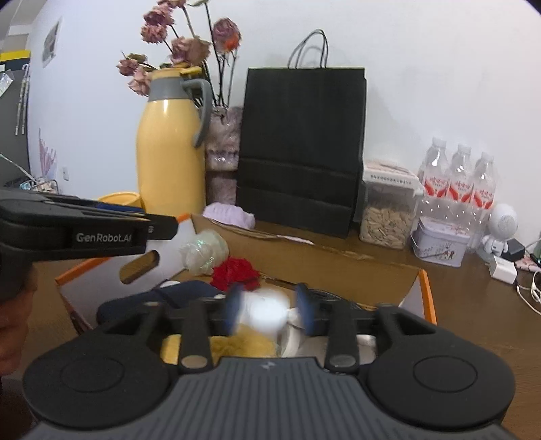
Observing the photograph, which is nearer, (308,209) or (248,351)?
(248,351)

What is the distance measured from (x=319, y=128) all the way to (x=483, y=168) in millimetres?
370

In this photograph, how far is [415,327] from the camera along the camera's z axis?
0.232ft

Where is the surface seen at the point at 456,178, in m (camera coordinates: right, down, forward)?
(0.381, -0.098, 0.406)

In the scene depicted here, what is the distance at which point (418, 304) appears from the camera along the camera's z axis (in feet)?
0.692

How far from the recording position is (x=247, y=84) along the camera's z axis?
0.469 metres

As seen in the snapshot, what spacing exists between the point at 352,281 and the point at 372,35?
1.706 ft

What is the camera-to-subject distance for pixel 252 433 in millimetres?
34

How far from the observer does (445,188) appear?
42.1 centimetres

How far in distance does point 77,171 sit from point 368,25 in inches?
57.01

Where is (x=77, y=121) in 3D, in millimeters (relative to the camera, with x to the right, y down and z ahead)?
(-1003, -550, 945)

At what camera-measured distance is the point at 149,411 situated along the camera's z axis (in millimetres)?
36

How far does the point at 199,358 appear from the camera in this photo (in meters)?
0.057

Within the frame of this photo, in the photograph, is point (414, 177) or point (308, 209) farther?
point (308, 209)

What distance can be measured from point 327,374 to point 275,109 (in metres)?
0.491

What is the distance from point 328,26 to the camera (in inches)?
17.16

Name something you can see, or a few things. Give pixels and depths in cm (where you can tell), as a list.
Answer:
- clear crumpled wrapper (203, 251)
- little white-capped bottle (267, 316)
- dark blue cloth (175, 294): 24.0 cm
